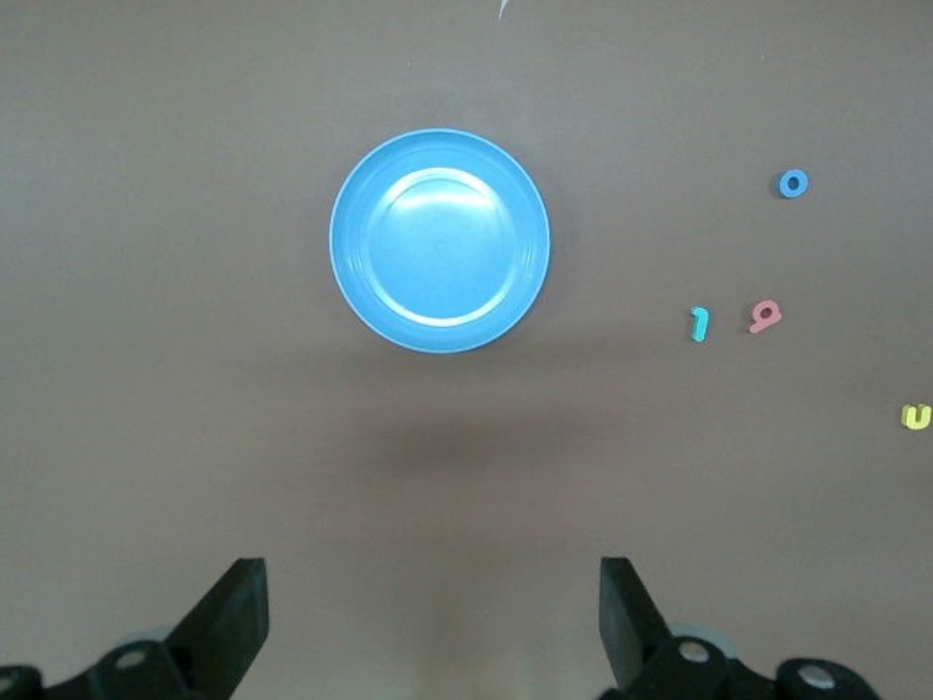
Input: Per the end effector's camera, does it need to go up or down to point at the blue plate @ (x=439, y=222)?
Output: Up.
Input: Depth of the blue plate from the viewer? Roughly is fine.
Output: 52 cm.
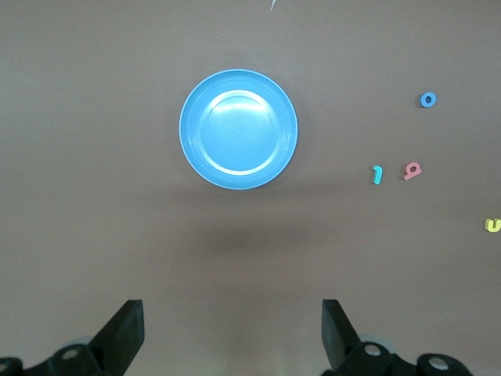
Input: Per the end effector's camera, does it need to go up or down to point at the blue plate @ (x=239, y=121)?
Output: Up.
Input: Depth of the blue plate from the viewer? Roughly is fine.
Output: 52 cm.
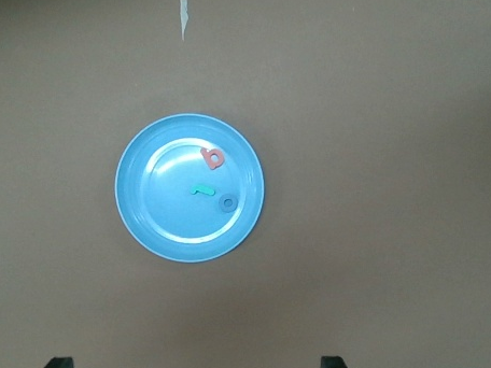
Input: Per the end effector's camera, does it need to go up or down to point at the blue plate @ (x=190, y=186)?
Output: Up.
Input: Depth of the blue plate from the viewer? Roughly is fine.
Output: 57 cm.
